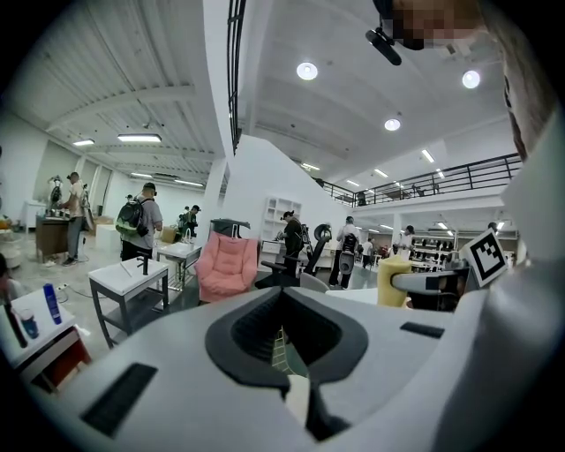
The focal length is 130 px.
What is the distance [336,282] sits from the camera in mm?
2982

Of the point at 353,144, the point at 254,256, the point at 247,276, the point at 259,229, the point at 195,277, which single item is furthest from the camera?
the point at 353,144

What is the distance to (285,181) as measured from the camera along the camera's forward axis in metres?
3.837

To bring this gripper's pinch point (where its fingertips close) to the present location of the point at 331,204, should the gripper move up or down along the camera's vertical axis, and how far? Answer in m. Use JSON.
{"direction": "up", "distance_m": 0.667}

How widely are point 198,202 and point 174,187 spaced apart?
4.318ft

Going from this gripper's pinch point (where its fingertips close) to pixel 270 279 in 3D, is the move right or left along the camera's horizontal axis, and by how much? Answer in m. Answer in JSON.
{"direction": "left", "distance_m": 0.118}

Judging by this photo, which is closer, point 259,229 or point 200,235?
point 200,235

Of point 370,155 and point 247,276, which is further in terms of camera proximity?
point 370,155

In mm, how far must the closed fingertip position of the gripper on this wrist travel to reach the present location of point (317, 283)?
759

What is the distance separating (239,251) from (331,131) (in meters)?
6.809

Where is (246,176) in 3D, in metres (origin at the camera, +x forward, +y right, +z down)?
(3.528, -0.949, -1.295)

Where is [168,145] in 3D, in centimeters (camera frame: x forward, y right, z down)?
(239.1, -276.0, -189.9)

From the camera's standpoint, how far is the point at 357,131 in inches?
196.81

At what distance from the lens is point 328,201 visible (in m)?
4.269

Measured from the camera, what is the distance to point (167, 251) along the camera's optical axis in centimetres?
151.8

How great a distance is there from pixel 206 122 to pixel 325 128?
5.855 meters

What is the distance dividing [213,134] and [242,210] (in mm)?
1982

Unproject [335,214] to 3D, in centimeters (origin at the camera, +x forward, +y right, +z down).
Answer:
(431.9, 184.4, -25.6)

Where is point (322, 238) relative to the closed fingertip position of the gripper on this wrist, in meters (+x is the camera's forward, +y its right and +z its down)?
(1.094, 0.384, 0.100)

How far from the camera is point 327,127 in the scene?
5.271 m

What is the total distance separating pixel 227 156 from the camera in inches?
104.47

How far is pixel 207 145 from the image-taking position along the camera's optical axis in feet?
8.230

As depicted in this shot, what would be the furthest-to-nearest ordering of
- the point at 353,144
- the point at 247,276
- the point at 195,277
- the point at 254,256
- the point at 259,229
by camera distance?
the point at 353,144 → the point at 259,229 → the point at 195,277 → the point at 254,256 → the point at 247,276

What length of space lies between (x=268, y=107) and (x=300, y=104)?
136.9 centimetres

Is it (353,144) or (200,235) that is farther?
(353,144)

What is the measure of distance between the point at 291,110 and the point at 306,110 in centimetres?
64.1

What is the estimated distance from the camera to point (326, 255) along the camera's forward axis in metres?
3.809
